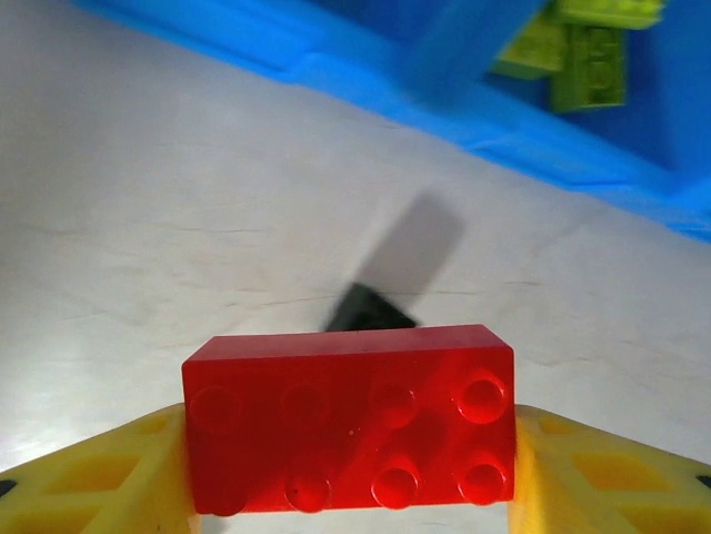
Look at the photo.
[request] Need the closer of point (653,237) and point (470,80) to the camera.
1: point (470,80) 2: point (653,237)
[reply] 1
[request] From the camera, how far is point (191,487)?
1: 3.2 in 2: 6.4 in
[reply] 1
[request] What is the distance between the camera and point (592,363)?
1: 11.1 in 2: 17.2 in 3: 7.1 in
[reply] 1
